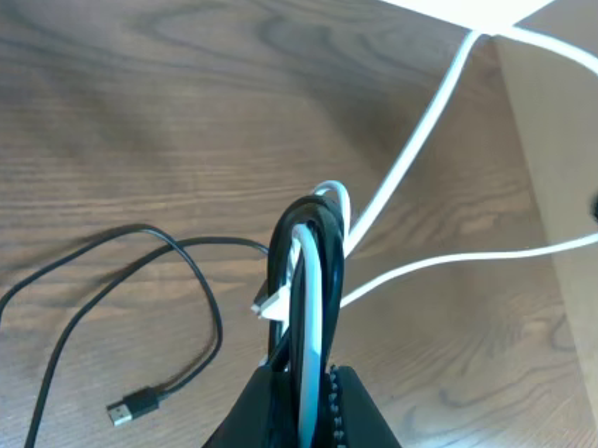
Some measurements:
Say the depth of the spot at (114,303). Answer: About 34.7 cm.
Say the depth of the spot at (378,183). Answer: About 56.4 cm.
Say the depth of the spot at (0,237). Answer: About 31.1 cm.
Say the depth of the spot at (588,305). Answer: About 78.8 cm.
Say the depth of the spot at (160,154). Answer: About 39.6 cm.
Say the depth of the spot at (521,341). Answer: About 69.3 cm.
